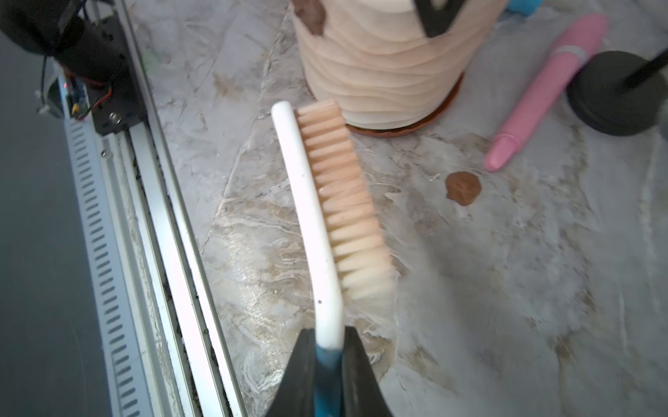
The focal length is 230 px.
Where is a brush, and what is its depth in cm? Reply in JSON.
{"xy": [351, 270], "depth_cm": 8.8}
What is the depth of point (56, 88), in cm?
34.6
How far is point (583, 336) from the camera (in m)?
0.247
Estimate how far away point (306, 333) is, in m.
0.088
